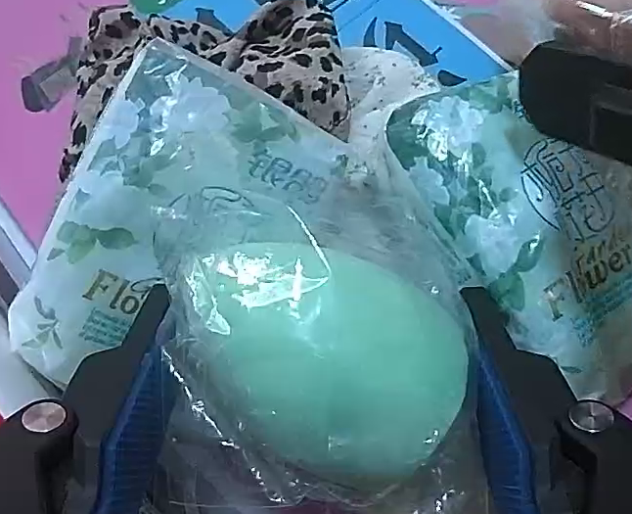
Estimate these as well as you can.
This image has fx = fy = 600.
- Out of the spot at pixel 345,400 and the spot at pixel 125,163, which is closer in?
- That's the spot at pixel 345,400.
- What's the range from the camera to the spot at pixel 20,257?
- 17.4 centimetres, roughly.
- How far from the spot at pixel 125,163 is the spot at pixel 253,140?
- They're about 2.7 centimetres apart.
